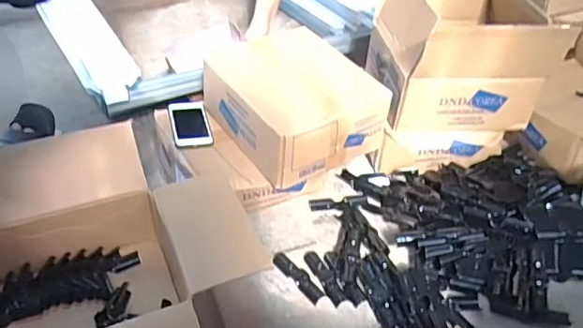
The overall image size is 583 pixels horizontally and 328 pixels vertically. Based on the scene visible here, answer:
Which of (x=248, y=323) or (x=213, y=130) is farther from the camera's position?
(x=213, y=130)

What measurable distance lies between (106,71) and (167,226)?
18.66 inches

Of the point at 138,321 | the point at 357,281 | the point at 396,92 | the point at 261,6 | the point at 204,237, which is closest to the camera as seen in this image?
the point at 138,321

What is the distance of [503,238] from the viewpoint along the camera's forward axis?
1047 millimetres

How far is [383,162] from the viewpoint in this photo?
1.257 meters

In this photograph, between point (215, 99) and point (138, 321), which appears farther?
point (215, 99)

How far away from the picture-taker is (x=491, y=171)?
1.235 m

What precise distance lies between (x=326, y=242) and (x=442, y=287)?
0.796 ft

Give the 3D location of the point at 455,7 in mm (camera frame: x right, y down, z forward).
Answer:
(384, -367, 1305)

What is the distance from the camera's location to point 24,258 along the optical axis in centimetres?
100.1

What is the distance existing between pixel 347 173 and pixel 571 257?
0.485 meters

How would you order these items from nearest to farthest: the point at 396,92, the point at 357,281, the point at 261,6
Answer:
1. the point at 357,281
2. the point at 396,92
3. the point at 261,6

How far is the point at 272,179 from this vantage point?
1.087 meters

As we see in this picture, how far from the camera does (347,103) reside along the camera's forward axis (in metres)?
1.065

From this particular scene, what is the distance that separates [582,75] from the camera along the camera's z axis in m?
1.384

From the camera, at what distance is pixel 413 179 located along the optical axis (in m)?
1.250

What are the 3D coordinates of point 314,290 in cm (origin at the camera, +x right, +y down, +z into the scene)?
(4.2, 23.2, 101.3)

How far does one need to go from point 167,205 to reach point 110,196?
0.110 metres

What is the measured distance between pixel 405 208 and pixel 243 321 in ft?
1.356

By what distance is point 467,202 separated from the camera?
1.113m

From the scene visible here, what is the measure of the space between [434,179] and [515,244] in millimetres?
242

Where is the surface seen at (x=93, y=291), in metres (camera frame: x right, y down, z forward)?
(-0.346, 0.223, 0.969)
